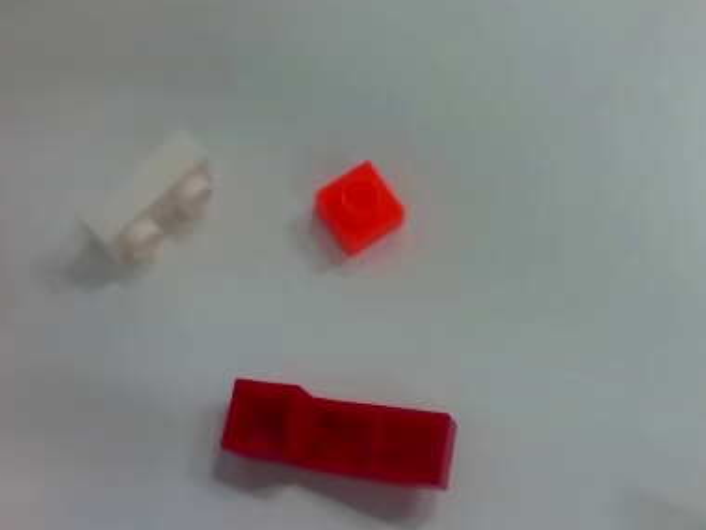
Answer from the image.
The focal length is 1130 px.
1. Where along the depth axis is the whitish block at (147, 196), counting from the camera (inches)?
10.0 in.
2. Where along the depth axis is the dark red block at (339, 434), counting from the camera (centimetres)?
24.6 cm.
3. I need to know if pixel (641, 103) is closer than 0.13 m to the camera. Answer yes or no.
No.
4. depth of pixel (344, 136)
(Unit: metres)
0.278 m.
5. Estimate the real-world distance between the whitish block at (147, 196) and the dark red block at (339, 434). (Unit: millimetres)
69 mm.
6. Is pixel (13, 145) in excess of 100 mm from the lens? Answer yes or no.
Yes.
